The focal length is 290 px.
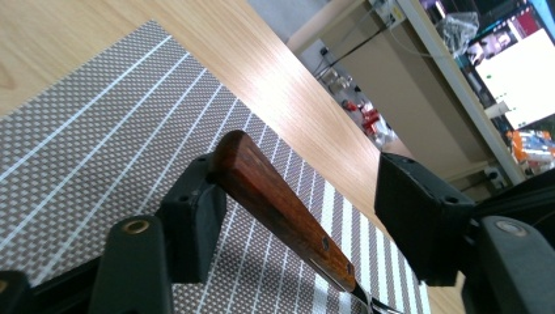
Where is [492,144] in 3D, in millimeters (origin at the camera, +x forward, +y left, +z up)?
(1430, -1093, 65)

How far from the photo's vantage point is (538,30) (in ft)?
4.71

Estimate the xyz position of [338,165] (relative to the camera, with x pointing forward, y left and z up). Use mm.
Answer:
(238, -51, -7)

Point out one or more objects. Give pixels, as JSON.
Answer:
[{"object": "wood-handled fork", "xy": [282, 209]}]

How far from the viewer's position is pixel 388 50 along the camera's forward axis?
133.8cm

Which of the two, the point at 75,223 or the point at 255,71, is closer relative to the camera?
the point at 75,223

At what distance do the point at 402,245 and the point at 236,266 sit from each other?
0.07m

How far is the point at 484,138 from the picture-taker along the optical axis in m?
1.42

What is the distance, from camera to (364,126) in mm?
2276

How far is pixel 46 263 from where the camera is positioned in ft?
0.27

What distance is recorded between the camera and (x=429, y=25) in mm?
1218

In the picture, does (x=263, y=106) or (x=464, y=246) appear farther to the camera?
(x=263, y=106)

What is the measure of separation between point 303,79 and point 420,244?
207mm

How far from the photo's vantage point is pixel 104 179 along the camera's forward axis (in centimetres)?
10.3

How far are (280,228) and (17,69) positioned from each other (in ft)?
0.35

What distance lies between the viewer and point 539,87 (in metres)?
1.55

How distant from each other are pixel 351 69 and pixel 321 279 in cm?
145.2

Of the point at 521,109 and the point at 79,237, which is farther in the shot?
the point at 521,109
